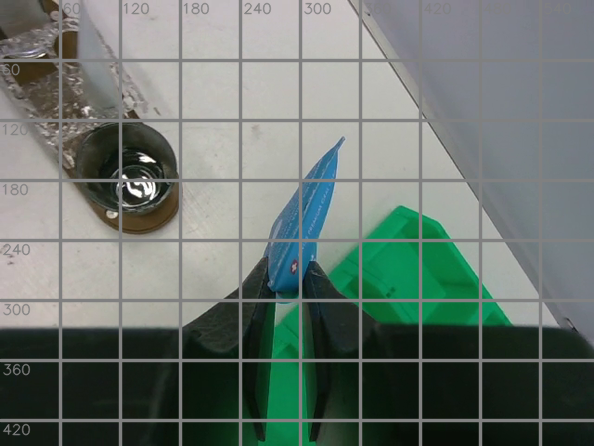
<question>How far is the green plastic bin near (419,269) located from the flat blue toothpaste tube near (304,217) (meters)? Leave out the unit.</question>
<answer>0.511</answer>
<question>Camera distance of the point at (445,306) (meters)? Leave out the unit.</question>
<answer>0.553</answer>
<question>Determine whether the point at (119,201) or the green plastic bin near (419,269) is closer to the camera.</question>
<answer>point at (119,201)</answer>
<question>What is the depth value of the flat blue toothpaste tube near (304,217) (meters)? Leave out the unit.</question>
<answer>0.097</answer>
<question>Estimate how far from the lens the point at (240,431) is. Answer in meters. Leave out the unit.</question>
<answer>0.071</answer>
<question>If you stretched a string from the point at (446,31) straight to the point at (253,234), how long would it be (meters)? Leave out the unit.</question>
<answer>0.406</answer>
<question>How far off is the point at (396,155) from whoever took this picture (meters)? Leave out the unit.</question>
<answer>0.577</answer>
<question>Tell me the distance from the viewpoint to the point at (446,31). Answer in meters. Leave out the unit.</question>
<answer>0.527</answer>
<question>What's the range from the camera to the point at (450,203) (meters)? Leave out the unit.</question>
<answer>0.604</answer>
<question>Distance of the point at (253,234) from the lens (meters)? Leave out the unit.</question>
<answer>0.487</answer>
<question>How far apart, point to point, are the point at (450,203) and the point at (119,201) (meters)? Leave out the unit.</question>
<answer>0.496</answer>
